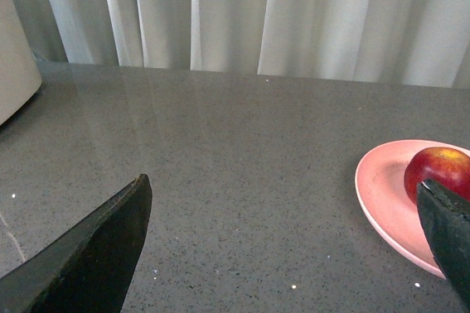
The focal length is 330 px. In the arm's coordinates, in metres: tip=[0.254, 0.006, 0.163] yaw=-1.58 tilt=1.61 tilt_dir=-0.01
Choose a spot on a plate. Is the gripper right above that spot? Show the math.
Plate: at (390, 211)
Where the gripper would land: below the image
Error right in the image ≈ 0.166 m
Error up in the image ≈ 0.221 m
Image right, in the arm's axes = (cos(yaw), sin(yaw)) = (cos(-1.58), sin(-1.58)) = (-0.009, -1.000)
Image up, in the arm's axes = (-sin(yaw), cos(yaw)) = (1.000, -0.009)
Move = error right * image right + error up * image up = 0.166 * (-0.009, -1.000) + 0.221 * (1.000, -0.009) = (0.220, -0.168) m
Goal = tip + move = (0.254, 0.006) + (0.220, -0.168) = (0.474, -0.162) m
Distance to move = sqrt(0.220^2 + (-0.168)^2) = 0.277 m
Lined up (within 0.02 m)? 0.277 >= 0.02, so no
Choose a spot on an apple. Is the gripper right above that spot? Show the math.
Apple: at (447, 166)
Where the gripper would land: below the image
Error right in the image ≈ 0.215 m
Error up in the image ≈ 0.221 m
Image right, in the arm's axes = (cos(yaw), sin(yaw)) = (cos(-1.58), sin(-1.58)) = (-0.009, -1.000)
Image up, in the arm's axes = (-sin(yaw), cos(yaw)) = (1.000, -0.009)
Move = error right * image right + error up * image up = 0.215 * (-0.009, -1.000) + 0.221 * (1.000, -0.009) = (0.219, -0.217) m
Goal = tip + move = (0.254, 0.006) + (0.219, -0.217) = (0.473, -0.211) m
Distance to move = sqrt(0.219^2 + (-0.217)^2) = 0.308 m
Lined up (within 0.02 m)? 0.308 >= 0.02, so no
